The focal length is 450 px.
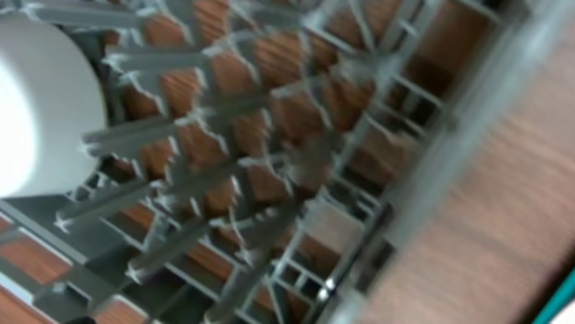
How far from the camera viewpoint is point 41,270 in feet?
0.976

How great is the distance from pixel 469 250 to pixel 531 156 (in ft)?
0.236

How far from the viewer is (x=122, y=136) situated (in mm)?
265

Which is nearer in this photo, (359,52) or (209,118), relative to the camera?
(359,52)

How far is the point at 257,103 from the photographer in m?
0.290

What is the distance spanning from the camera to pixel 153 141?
32.3cm

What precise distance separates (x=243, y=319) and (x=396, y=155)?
16.9 cm

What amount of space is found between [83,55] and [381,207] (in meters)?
0.205

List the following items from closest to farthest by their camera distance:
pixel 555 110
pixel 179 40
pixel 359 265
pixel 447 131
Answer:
pixel 447 131 < pixel 359 265 < pixel 555 110 < pixel 179 40

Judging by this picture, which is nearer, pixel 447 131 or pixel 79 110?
pixel 447 131

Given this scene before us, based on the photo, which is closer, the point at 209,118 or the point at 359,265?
the point at 359,265

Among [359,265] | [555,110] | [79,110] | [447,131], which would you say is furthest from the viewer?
[79,110]

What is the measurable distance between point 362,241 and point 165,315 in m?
0.145

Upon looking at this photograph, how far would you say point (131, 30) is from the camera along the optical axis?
303mm

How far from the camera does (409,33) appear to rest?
0.249m

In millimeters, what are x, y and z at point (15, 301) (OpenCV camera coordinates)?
(-263, 135, 438)

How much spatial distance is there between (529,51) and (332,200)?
158mm

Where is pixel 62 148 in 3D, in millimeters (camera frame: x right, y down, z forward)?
(-131, -8, 268)

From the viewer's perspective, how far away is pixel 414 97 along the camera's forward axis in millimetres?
256

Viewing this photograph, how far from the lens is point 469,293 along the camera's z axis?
28.7cm

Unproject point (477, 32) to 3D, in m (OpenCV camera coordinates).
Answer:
(0.104, -0.071, 0.240)

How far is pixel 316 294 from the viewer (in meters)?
0.307

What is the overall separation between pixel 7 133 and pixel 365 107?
0.203 meters
